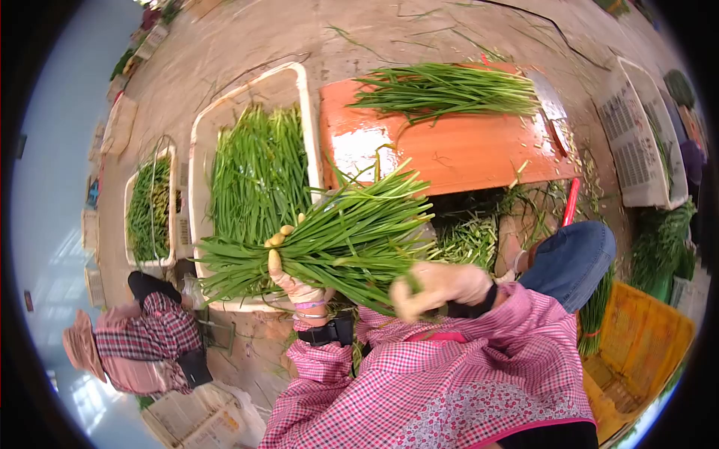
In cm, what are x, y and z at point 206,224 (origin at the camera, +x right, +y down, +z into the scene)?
(-52.1, 2.6, 63.4)

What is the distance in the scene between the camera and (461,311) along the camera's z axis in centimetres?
33.1

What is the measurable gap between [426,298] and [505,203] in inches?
26.58

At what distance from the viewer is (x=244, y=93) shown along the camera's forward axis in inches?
23.97

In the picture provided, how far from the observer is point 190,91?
1.120 meters

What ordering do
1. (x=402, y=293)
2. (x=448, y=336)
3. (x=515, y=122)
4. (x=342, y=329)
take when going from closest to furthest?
(x=402, y=293), (x=448, y=336), (x=342, y=329), (x=515, y=122)

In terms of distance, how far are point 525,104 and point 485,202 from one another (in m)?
0.375

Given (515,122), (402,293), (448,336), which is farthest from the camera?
(515,122)

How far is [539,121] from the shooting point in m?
0.483

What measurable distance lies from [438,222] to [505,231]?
0.246 m

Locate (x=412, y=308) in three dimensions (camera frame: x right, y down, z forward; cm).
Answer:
(5.8, 11.3, 26.5)

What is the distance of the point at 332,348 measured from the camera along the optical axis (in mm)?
337

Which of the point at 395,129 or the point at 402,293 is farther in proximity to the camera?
the point at 395,129

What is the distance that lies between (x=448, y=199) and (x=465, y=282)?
51.9 centimetres

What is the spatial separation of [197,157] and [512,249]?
1.106 m

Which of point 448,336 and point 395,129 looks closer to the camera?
point 448,336

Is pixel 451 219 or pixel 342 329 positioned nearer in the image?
pixel 342 329

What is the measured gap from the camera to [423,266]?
29.5 centimetres

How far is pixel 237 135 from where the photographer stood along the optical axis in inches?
26.26

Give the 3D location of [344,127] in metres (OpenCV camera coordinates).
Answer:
(-0.058, -0.245, 0.603)

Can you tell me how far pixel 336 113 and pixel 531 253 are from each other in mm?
670

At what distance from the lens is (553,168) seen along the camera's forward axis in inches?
18.63

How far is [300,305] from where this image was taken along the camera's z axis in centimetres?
37.4
